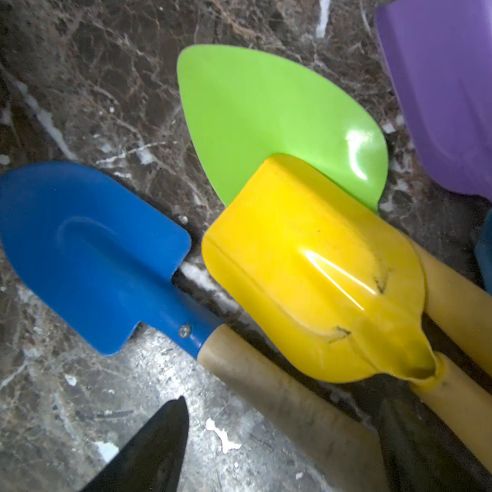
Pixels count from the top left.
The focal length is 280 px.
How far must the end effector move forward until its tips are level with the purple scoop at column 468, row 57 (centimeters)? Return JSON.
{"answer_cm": 8.4}
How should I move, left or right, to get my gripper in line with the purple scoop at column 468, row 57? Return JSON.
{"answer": "right"}
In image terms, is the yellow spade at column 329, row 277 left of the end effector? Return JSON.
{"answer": false}
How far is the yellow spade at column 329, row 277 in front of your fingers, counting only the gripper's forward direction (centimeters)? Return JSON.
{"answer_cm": 2.6}
